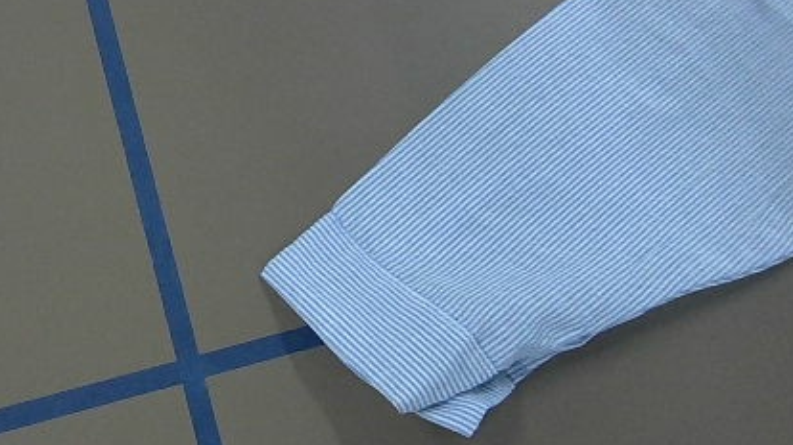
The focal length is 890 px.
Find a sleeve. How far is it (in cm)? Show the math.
Pixel: (673, 137)
Endpoints: (558, 8), (761, 268)
Apparent span = sqrt((761 - 558)**2 + (268 - 8)**2) = 330 px
Physical span ~ 15.2 cm
Distance = focal length * physical span / apparent span = 890 * 15.2 / 330 = 41.0 cm
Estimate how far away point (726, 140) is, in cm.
42.1
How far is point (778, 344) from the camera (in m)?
0.404
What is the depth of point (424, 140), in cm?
40.8
